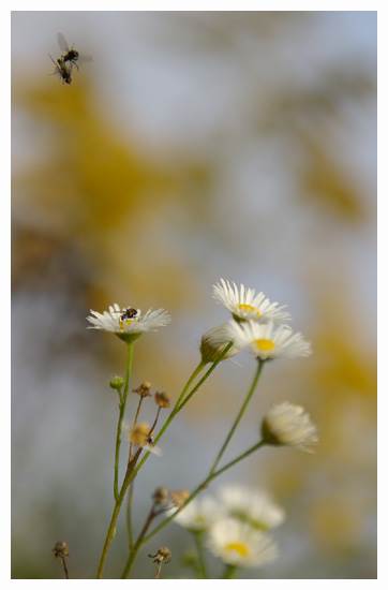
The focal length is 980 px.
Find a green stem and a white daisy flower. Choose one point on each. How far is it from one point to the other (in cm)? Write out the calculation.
Green stem: pixel (121, 418), depth ≈ 20.5 cm
White daisy flower: pixel (267, 340), depth ≈ 20.3 cm
Offset in the image plane ≈ 3.5 cm
Depth offset = 20.5 − 20.3 = 0.2 cm
Straight-line distance = √(offset in the image plane² + depth offset²) = √(3.5² + 0.2²) = 3.5 cm
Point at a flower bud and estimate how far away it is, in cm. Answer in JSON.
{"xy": [288, 426], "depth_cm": 20.2}
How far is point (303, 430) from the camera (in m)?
0.20
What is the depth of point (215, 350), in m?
0.22
